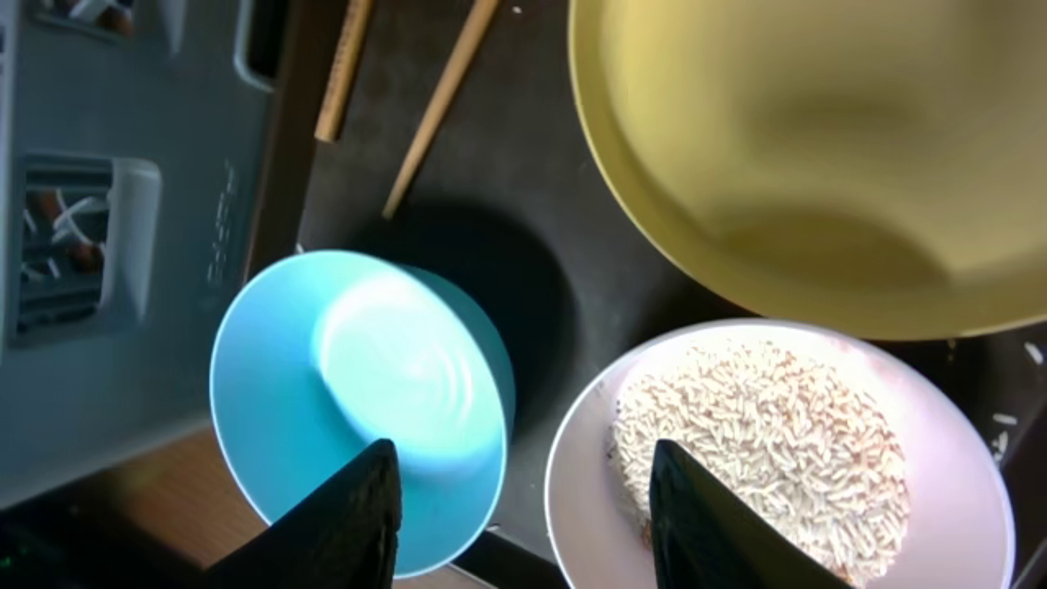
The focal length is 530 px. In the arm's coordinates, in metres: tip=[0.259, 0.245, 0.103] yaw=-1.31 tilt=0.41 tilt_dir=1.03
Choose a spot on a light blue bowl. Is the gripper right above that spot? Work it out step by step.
Light blue bowl: pixel (362, 359)
Where the gripper would land: (606, 344)
Error right in the picture ≈ -0.104 m
Error up in the picture ≈ -0.014 m
Picture right, in the arm's axes = (cos(yaw), sin(yaw)) = (cos(-1.31), sin(-1.31)) = (0.258, -0.966)
Picture up, in the arm's axes = (-sin(yaw), cos(yaw)) = (0.966, 0.258)
Move = error right × picture right + error up × picture up = -0.104 × (0.258, -0.966) + (-0.014) × (0.966, 0.258) = (-0.040, 0.097) m
Target = tip + move = (0.259, 0.245) + (-0.040, 0.097) = (0.219, 0.342) m
Length of the move = √((-0.040)² + 0.097²) = 0.105 m
Lined up (within 0.02 m)? 0.105 ≥ 0.02, so no
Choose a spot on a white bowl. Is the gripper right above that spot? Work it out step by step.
White bowl: pixel (957, 545)
Where the gripper would land: (606, 344)
Error right in the picture ≈ 0.103 m
Error up in the picture ≈ -0.040 m
Picture right, in the arm's axes = (cos(yaw), sin(yaw)) = (cos(-1.31), sin(-1.31)) = (0.258, -0.966)
Picture up, in the arm's axes = (-sin(yaw), cos(yaw)) = (0.966, 0.258)
Move = error right × picture right + error up × picture up = 0.103 × (0.258, -0.966) + (-0.040) × (0.966, 0.258) = (-0.012, -0.110) m
Target = tip + move = (0.259, 0.245) + (-0.012, -0.110) = (0.247, 0.135) m
Length of the move = √((-0.012)² + (-0.110)²) = 0.111 m
Lined up (within 0.02 m)? 0.111 ≥ 0.02, so no
